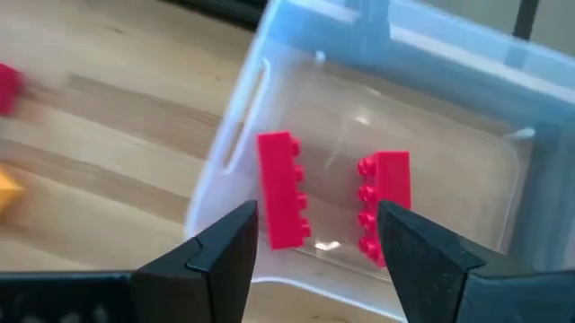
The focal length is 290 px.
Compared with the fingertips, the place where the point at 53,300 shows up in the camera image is lower.
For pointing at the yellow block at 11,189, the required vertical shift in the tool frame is down.
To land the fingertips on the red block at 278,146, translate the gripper 19mm to the left, 7mm up and 61mm forward.
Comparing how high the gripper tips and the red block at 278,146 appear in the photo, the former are lower.
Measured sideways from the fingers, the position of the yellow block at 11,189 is 184mm to the left.
